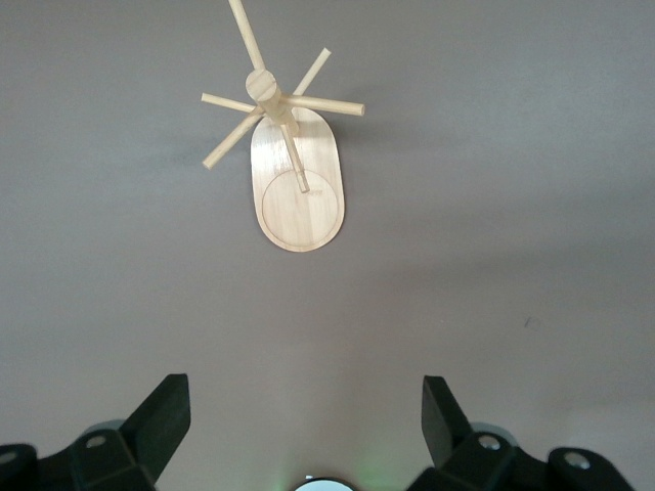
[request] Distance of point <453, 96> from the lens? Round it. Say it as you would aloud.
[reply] Sixty centimetres.
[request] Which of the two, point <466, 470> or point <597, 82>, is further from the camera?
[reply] Point <597, 82>.
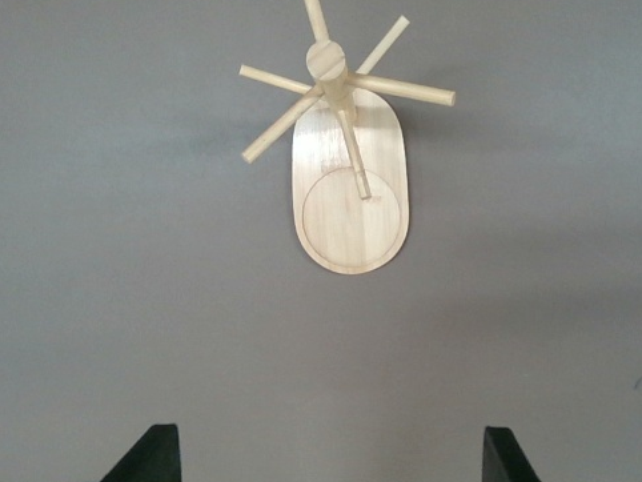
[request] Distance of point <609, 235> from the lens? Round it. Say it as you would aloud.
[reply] Sixty centimetres.
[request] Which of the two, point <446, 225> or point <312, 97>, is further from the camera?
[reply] Point <446, 225>.
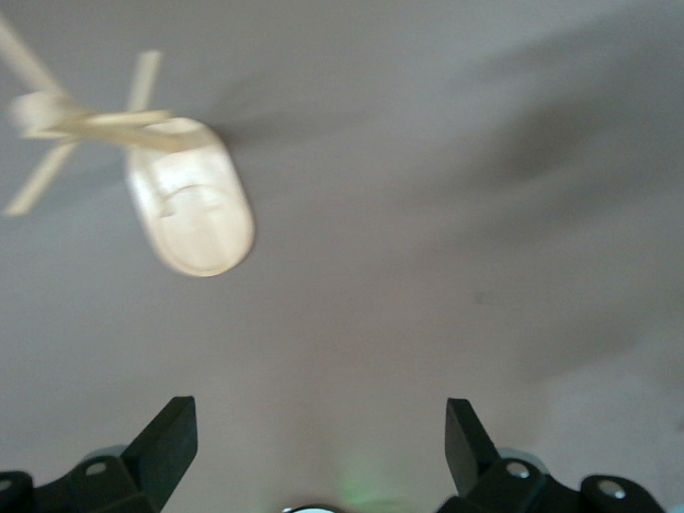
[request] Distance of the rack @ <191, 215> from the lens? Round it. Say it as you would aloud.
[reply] Fifty-nine centimetres.
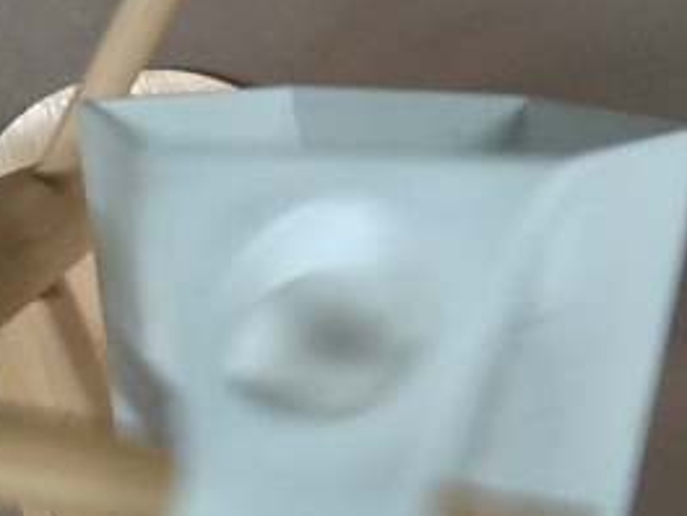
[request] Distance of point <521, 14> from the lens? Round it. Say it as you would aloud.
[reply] Thirty-five centimetres.
